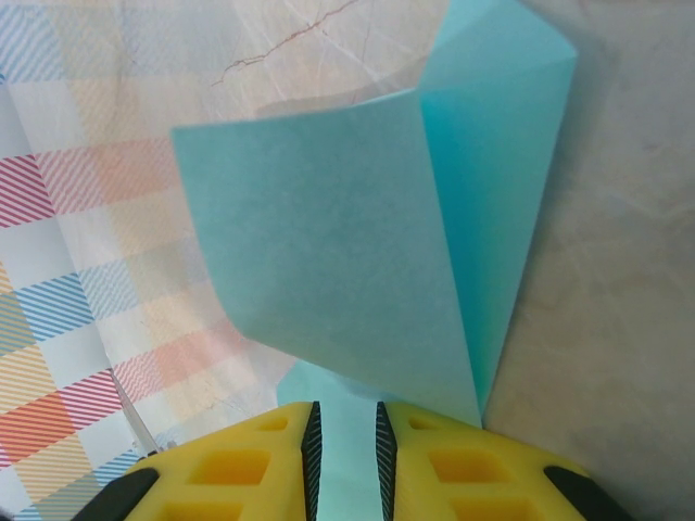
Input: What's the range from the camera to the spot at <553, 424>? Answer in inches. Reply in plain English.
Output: The spot at <553, 424> has a depth from the camera of 2.5 inches.
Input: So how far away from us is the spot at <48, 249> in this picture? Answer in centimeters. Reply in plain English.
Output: The spot at <48, 249> sits 60.4 centimeters from the camera.
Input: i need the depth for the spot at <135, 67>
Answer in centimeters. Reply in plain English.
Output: Seen from the camera, the spot at <135, 67> lies at a depth of 15.1 centimeters.
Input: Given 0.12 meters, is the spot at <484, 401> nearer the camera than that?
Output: Yes.
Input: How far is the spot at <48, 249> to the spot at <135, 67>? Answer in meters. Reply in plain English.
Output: Measured point to point, the spot at <48, 249> and the spot at <135, 67> are 0.573 meters apart.
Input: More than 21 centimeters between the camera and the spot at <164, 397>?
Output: Yes.
